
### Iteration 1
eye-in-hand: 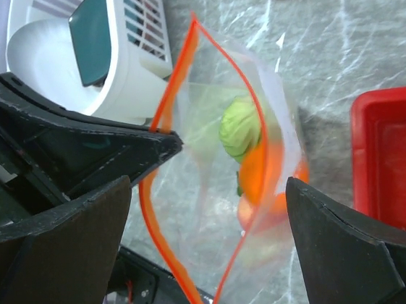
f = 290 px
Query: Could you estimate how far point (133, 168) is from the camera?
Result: Around 199 mm
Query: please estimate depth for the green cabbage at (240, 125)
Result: Around 336 mm
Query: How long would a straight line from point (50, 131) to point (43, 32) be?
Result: Around 564 mm

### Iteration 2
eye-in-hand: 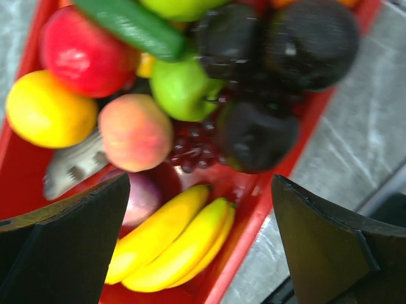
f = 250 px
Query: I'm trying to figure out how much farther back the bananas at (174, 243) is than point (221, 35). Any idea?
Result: Around 77 mm

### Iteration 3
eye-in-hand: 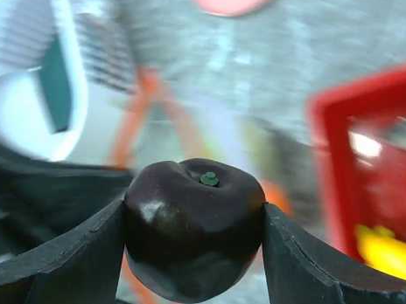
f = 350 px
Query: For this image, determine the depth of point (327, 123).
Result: Around 372 mm
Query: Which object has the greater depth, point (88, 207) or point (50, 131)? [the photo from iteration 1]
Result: Point (50, 131)
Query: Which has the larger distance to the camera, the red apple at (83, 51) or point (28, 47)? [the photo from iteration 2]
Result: Point (28, 47)
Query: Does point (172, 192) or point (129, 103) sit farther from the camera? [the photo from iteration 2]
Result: Point (172, 192)
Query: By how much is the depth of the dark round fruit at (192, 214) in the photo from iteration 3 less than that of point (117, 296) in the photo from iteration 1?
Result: 456 mm
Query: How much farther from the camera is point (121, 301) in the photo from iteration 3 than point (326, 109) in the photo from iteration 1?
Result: 246 mm
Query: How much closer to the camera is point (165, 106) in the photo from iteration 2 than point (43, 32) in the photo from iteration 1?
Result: 378 mm
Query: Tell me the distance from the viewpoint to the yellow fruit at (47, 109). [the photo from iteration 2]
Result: Around 233 mm
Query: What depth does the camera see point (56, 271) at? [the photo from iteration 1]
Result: Around 86 mm
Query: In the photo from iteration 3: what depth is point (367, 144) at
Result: Around 402 mm
